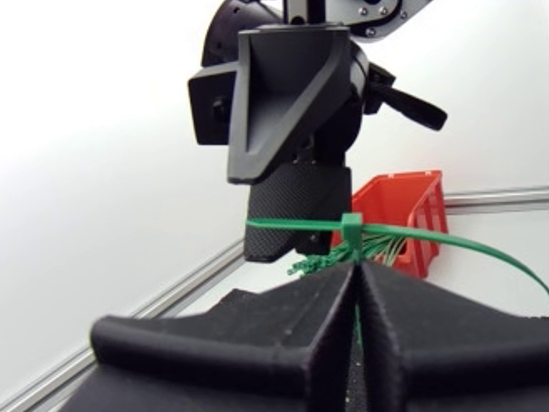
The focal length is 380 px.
- ok so point (236, 289) and point (44, 159), which one is further away from the camera in this shot
- point (236, 289)
- Point (488, 52) — depth in inches?
- 23.7 inches
- Point (97, 232) — depth in inches?
- 24.9 inches
- distance camera point (508, 72)
Answer in inches.
- 23.4 inches
